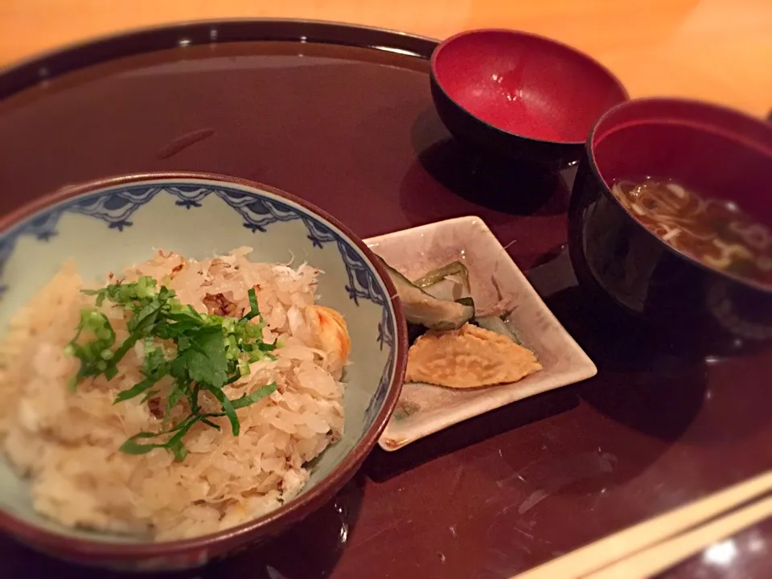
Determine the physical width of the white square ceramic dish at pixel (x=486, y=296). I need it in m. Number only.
0.083
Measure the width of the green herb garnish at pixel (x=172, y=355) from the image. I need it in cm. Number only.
7.1
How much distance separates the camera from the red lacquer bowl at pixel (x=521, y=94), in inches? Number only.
18.9
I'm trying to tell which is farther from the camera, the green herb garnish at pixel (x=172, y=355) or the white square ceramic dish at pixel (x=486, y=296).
white square ceramic dish
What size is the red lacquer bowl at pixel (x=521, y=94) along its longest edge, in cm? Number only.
10.7
